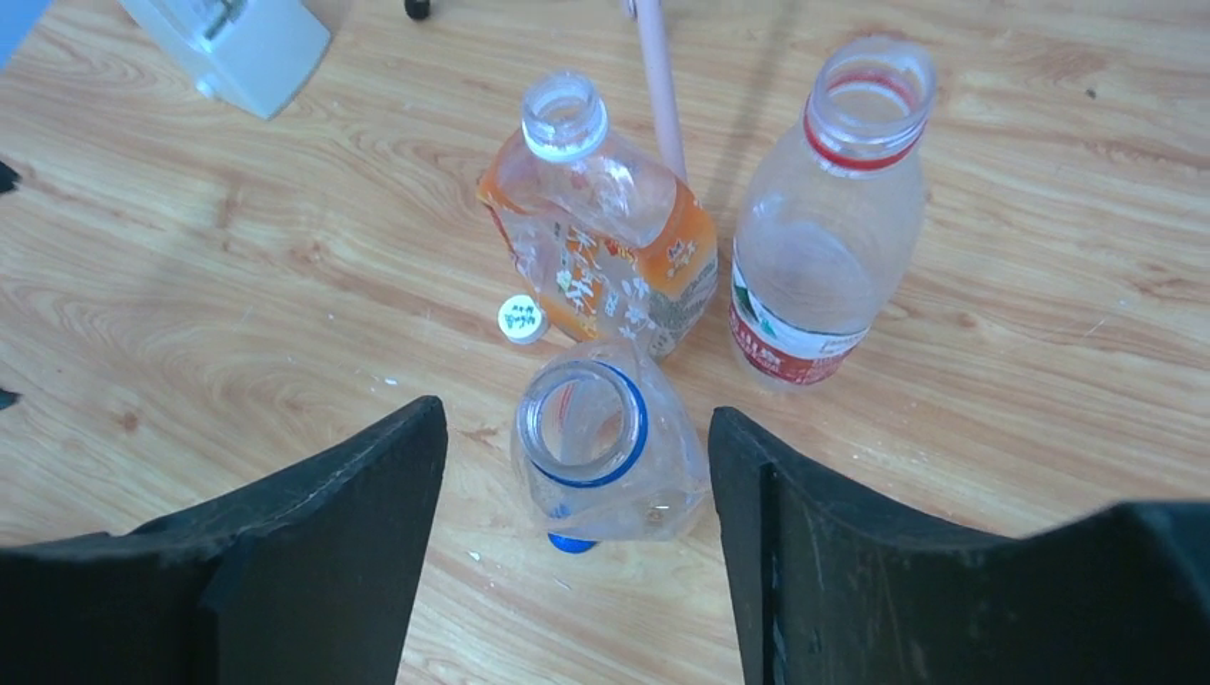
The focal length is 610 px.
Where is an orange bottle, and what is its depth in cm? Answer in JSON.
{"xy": [602, 221], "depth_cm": 24.2}
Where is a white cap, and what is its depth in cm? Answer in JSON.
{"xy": [522, 321], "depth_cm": 38.5}
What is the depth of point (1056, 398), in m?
0.33
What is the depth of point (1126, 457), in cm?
31.6
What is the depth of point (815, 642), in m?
0.07
